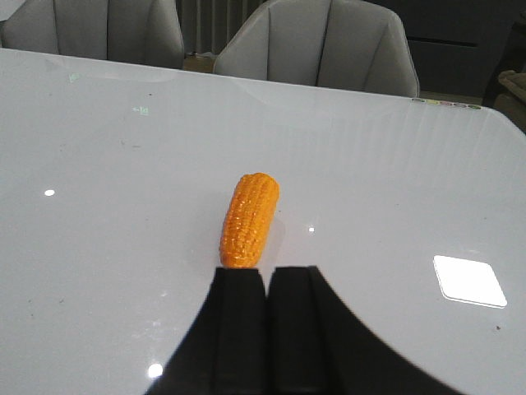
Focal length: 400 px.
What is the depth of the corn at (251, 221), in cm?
36.4
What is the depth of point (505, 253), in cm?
41.4
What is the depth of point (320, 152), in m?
0.59
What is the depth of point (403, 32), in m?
0.94
